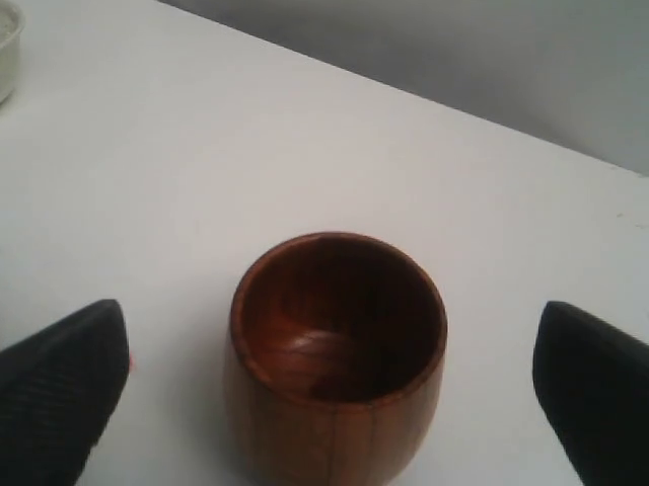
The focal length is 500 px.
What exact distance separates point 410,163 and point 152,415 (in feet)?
0.748

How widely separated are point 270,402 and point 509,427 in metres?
0.125

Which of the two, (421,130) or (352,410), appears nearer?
(352,410)

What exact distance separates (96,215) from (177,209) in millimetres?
43

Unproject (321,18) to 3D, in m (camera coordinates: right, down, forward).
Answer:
(-0.002, -0.190, 0.466)

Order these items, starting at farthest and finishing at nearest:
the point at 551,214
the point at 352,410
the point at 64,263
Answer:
the point at 551,214, the point at 64,263, the point at 352,410

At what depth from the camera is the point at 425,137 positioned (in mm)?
375

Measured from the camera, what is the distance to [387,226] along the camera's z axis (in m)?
0.302

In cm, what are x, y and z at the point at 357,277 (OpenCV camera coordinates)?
(1.4, 2.3, 20.5)

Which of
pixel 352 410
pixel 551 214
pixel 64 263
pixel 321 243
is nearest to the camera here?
pixel 352 410

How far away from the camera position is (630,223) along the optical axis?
32.8cm

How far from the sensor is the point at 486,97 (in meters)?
0.418

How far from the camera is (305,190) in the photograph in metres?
0.317

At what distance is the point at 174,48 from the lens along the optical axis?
0.427 metres

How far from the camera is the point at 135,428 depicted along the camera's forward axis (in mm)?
202

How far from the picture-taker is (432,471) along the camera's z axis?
0.202 metres

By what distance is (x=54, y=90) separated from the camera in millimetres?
363

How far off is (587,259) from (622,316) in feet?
0.133

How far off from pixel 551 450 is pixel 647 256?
15.6 centimetres

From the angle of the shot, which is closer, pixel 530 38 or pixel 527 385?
pixel 527 385

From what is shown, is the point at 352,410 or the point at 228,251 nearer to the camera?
the point at 352,410

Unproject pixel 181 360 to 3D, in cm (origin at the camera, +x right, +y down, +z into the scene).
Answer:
(-6.4, 6.2, 22.5)

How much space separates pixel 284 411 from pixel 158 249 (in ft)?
0.488
